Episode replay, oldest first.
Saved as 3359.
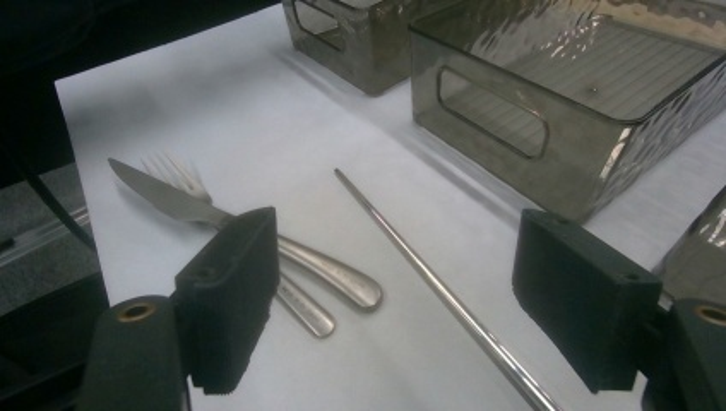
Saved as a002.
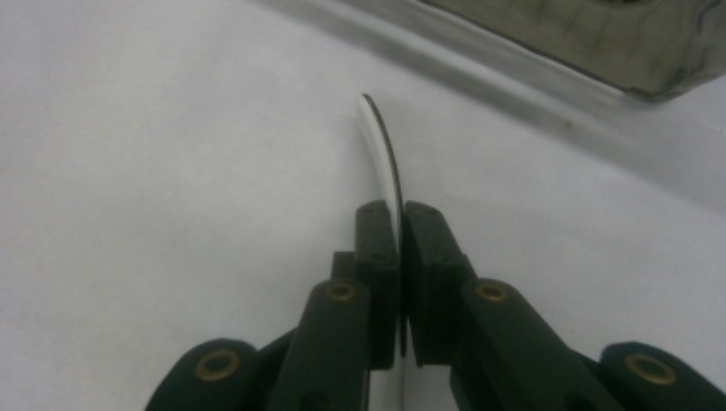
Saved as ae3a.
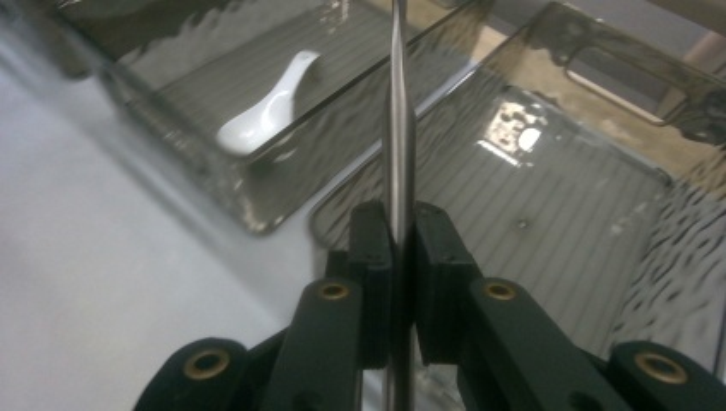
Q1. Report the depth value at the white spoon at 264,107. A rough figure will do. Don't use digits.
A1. twenty-six centimetres

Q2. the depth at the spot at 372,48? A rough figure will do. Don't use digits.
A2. thirty-three centimetres

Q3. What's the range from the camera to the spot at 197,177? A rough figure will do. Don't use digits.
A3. twenty-two centimetres

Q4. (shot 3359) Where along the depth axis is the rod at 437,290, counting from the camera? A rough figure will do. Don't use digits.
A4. twenty centimetres

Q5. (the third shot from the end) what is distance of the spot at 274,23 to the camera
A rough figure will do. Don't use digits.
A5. forty-six centimetres

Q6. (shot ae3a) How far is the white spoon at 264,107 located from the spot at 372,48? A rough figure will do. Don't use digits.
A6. thirteen centimetres

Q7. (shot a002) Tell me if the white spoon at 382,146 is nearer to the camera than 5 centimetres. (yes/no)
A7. no

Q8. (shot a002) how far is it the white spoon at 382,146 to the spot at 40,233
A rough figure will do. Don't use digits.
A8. eleven centimetres

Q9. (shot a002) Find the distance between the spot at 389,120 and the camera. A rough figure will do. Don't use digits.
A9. twelve centimetres

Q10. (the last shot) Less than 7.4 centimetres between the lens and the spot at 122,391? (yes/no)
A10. no

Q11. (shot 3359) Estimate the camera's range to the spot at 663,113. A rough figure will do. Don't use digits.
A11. seventeen centimetres

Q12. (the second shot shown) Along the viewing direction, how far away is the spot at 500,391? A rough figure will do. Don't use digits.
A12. five centimetres

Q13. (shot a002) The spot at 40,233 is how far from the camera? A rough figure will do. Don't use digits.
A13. twelve centimetres

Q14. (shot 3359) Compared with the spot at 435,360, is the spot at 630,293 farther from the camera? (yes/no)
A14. no

